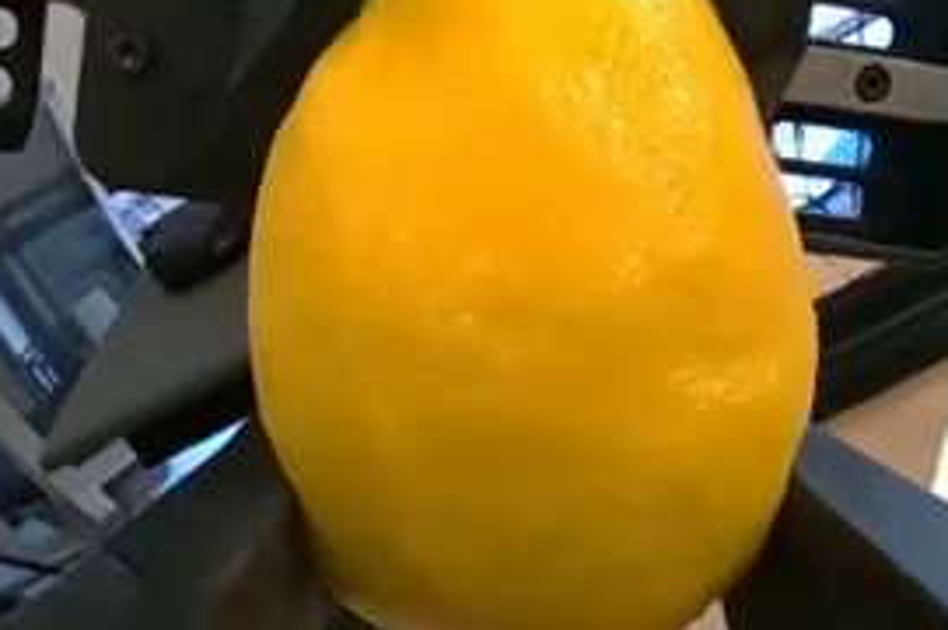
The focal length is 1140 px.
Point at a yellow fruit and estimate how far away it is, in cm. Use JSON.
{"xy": [536, 344], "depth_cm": 7.8}
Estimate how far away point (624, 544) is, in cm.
8.0
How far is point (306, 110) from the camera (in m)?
0.089
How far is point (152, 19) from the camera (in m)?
0.143
